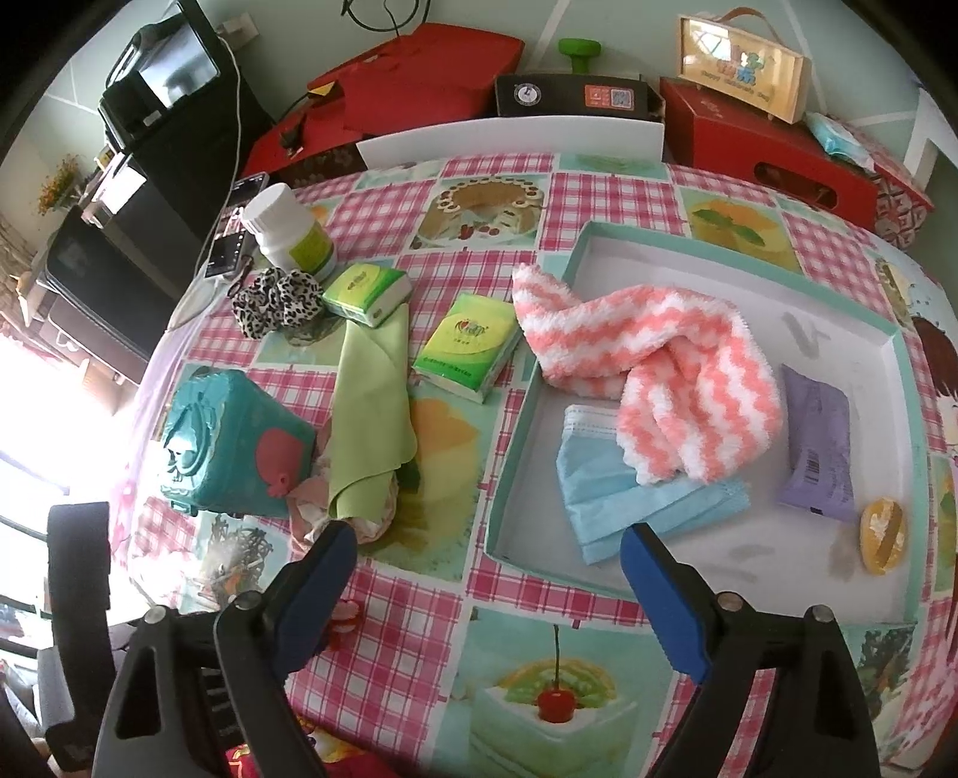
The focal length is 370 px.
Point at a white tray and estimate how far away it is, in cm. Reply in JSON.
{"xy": [783, 558], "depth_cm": 14.6}
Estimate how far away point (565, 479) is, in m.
0.173
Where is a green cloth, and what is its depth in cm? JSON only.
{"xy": [374, 438], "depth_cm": 19.6}
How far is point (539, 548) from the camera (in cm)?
18.1
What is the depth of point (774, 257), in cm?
22.4
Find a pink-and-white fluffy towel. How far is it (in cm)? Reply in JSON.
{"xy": [683, 363], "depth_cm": 17.3}
